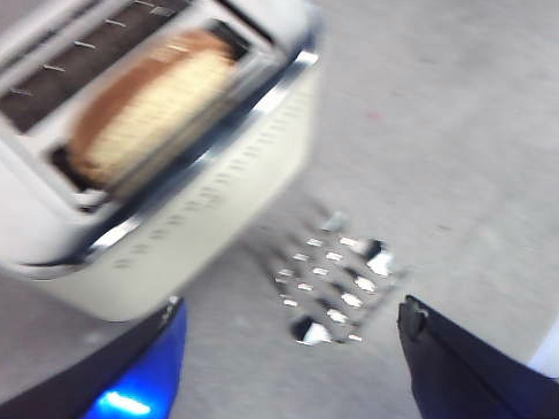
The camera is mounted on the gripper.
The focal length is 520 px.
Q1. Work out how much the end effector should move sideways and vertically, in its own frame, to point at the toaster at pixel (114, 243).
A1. It's 10.1 cm to the left and 4.8 cm down.

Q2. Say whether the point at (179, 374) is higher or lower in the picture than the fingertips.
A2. The point at (179, 374) is lower in the picture.

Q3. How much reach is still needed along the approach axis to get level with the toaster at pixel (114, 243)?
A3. Around 15.2 cm to go.

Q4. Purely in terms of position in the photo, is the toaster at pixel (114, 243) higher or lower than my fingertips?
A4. The toaster at pixel (114, 243) is higher in the photo.

